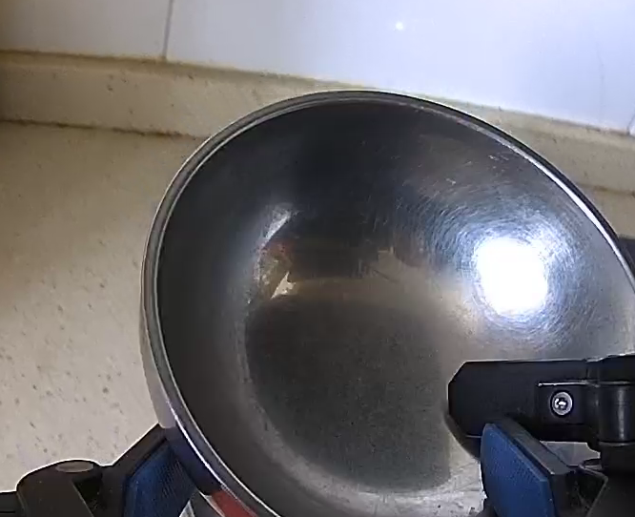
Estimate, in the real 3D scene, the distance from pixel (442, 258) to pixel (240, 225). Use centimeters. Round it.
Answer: 5 cm
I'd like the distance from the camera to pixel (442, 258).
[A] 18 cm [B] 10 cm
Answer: [A]
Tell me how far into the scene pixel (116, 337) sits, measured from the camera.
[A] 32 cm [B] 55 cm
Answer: [A]
